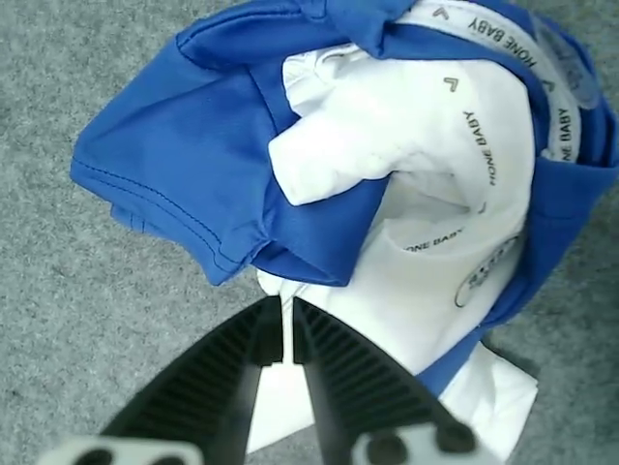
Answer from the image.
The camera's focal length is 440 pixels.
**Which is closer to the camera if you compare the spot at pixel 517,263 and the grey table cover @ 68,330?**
the spot at pixel 517,263

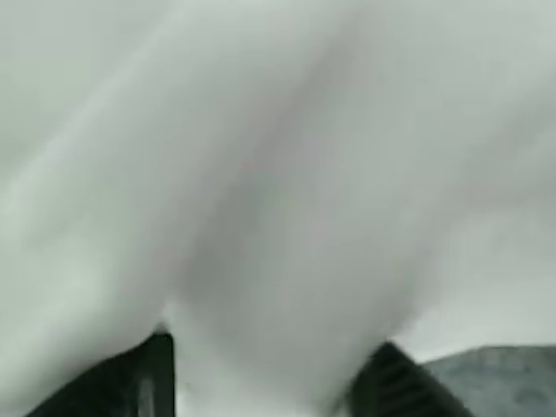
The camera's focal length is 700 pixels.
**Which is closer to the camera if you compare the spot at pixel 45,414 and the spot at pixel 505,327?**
the spot at pixel 45,414

